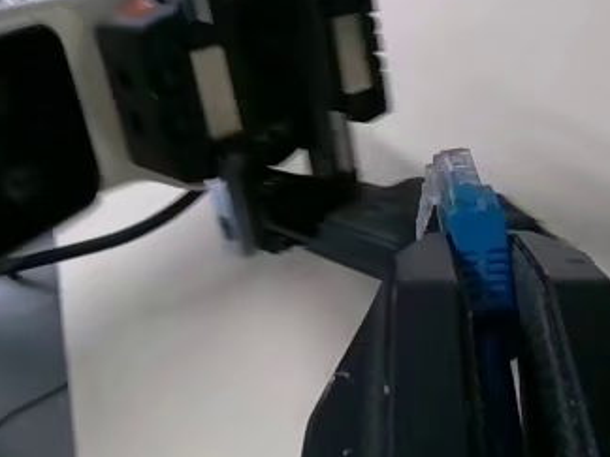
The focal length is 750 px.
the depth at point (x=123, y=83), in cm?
16.2cm.

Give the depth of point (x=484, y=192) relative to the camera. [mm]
100mm.

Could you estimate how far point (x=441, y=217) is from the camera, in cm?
10.3cm.

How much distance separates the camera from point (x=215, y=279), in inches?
12.6in.

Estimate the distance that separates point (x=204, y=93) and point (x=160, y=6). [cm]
2.1cm.

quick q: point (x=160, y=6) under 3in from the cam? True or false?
False.

